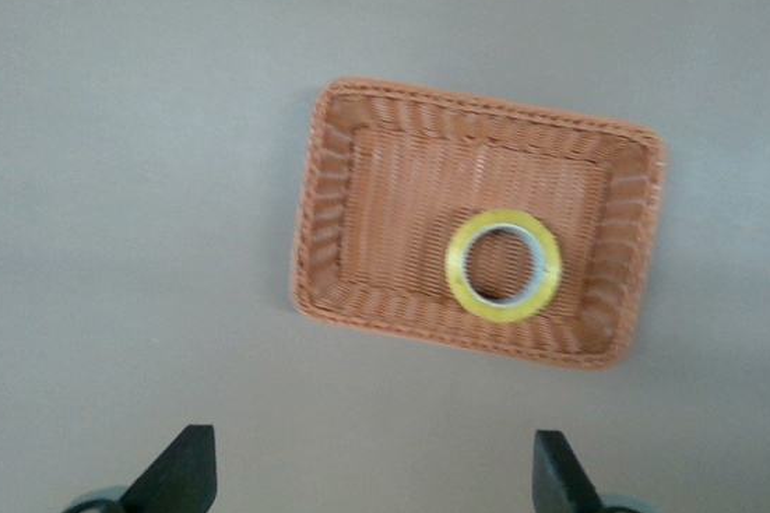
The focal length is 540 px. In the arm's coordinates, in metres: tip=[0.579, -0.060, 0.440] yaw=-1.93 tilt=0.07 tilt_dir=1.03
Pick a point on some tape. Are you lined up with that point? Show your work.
Tape: at (514, 308)
Spot straight below the gripper: (429, 280)
Offset right in the picture ≈ 0.087 m
Offset up in the picture ≈ -0.022 m
Picture right, in the arm's axes = (cos(yaw), sin(yaw)) = (cos(-1.93), sin(-1.93)) = (-0.352, -0.936)
Picture up, in the arm's axes = (-sin(yaw), cos(yaw)) = (0.936, -0.352)
Move = offset right · picture right + offset up · picture up = 0.087 · (-0.352, -0.936) + (-0.022) · (0.936, -0.352) = (-0.051, -0.074) m
New position = tip + move = (0.579, -0.060) + (-0.051, -0.074) = (0.528, -0.134) m
Length of the move = √((-0.051)² + (-0.074)²) = 0.090 m
Lined up (within 0.02 m)? 0.090 ≥ 0.02, so no
